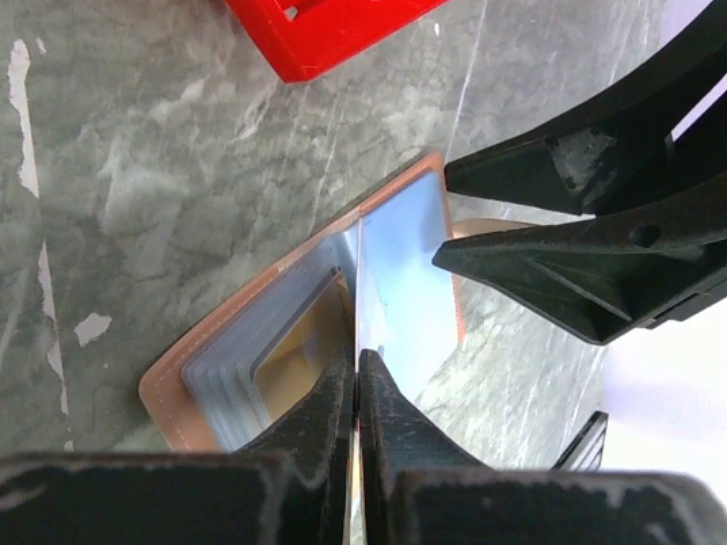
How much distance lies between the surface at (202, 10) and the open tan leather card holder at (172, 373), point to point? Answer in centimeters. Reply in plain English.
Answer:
The vector from the surface at (202, 10) to the open tan leather card holder at (172, 373) has a length of 9.6 cm.
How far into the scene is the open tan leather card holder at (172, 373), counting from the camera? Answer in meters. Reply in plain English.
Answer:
The depth of the open tan leather card holder at (172, 373) is 0.144 m.
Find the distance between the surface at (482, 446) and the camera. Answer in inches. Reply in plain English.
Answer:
The camera is separated from the surface at (482, 446) by 13.8 in.
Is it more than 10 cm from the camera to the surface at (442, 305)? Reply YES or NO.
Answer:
YES
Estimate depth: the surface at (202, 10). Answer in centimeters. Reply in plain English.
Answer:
Along the camera's viewing axis, the surface at (202, 10) is 13.9 cm out.
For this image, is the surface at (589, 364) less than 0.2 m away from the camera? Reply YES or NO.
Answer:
NO
